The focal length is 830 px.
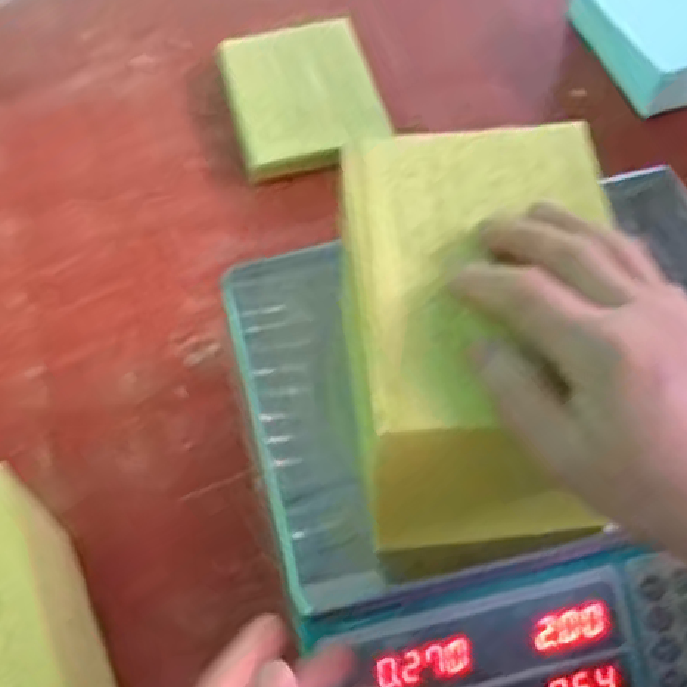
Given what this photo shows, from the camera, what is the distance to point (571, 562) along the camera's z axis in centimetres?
42.1

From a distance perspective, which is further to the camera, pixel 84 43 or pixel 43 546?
pixel 84 43

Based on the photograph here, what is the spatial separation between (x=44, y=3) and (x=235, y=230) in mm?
364

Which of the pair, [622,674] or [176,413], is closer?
[622,674]

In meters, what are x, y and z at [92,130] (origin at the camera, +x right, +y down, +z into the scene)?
(-0.218, -0.182, 0.740)

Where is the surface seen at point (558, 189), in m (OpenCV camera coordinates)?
(0.098, -0.069, 0.390)

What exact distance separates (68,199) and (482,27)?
404mm

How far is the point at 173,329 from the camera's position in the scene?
61.4 cm

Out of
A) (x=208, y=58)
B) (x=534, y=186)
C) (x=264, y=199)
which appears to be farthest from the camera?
(x=208, y=58)

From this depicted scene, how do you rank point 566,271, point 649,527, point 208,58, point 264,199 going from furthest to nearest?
point 208,58, point 264,199, point 566,271, point 649,527

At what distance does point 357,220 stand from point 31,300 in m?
0.353

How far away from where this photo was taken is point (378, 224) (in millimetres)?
381

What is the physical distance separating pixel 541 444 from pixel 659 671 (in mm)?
195

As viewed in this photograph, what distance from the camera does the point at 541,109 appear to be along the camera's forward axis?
699 mm

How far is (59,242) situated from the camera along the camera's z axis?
0.671m

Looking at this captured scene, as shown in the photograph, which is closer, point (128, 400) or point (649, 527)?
point (649, 527)

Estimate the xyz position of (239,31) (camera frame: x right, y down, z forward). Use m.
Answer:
(-0.095, -0.280, 0.787)

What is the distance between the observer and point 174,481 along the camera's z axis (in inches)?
21.32

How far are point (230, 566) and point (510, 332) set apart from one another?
259mm

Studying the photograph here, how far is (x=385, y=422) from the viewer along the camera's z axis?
0.325 metres

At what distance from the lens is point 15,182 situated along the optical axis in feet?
2.343

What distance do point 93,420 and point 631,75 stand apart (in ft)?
1.702

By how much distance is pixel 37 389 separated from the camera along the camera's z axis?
59.3cm
